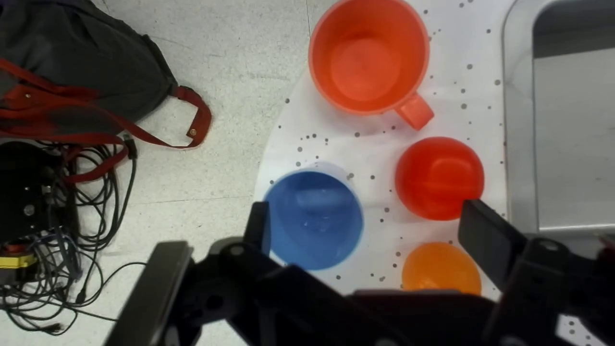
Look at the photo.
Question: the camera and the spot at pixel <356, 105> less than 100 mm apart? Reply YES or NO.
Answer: NO.

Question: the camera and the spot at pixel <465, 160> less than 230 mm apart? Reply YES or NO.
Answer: YES.

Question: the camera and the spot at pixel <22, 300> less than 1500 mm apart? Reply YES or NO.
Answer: YES.

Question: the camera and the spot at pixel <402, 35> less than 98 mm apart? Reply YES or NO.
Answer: NO.

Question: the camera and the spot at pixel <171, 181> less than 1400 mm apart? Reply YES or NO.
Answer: YES.

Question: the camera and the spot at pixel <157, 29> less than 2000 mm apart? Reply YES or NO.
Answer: YES.

